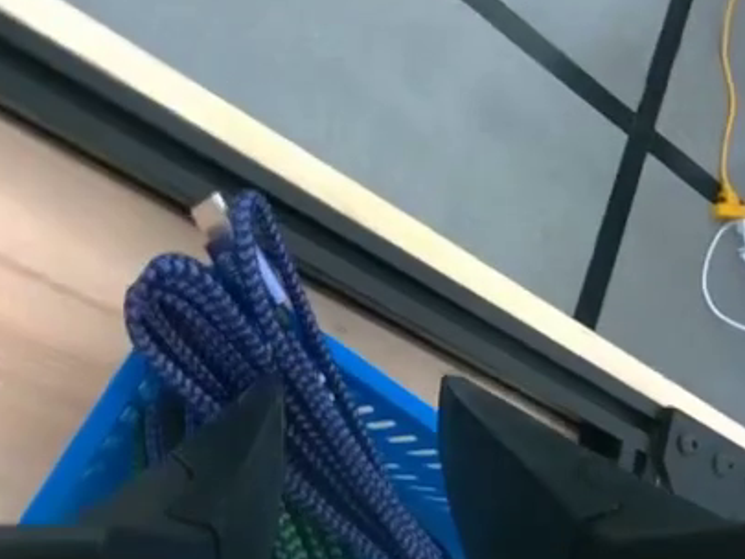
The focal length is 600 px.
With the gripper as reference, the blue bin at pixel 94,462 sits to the left.
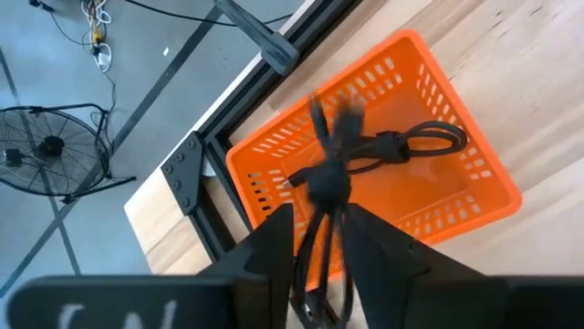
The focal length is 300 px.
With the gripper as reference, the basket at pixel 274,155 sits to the left.
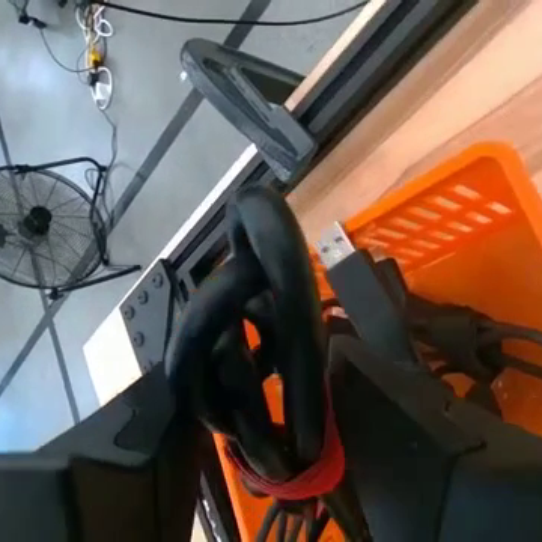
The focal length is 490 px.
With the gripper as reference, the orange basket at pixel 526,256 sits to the right.
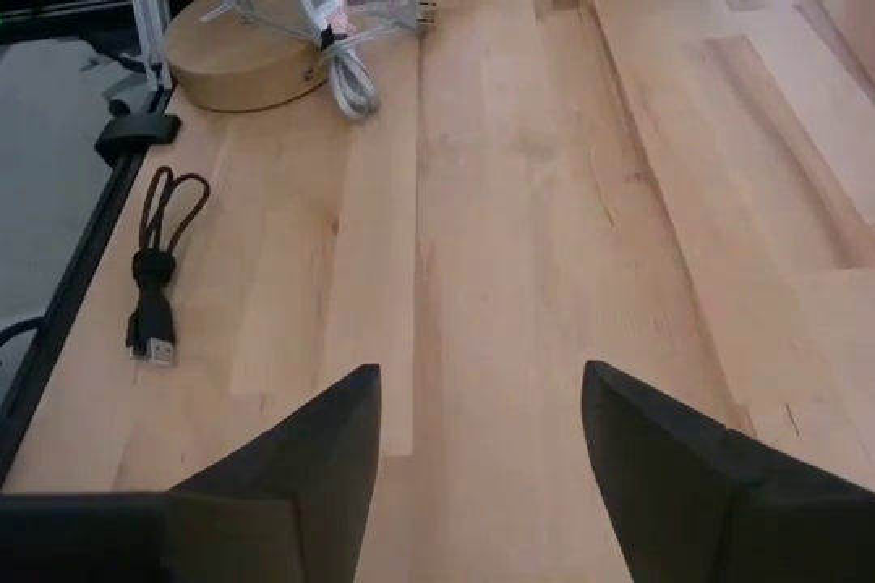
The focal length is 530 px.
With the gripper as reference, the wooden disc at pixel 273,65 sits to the left.
